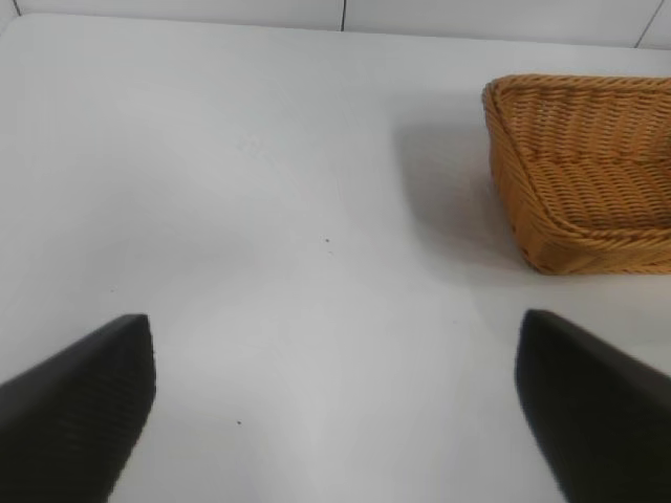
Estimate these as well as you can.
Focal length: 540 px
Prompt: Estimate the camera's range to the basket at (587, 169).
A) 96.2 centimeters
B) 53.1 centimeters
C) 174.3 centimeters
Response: B)

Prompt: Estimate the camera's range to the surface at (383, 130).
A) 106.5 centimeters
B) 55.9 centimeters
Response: B)

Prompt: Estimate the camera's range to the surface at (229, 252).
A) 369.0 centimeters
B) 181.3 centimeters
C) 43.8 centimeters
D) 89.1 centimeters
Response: C)

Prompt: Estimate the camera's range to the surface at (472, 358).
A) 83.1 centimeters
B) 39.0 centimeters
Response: B)

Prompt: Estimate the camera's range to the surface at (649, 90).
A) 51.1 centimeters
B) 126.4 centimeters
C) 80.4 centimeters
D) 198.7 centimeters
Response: A)

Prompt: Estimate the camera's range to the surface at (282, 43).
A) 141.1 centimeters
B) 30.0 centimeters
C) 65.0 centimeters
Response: C)

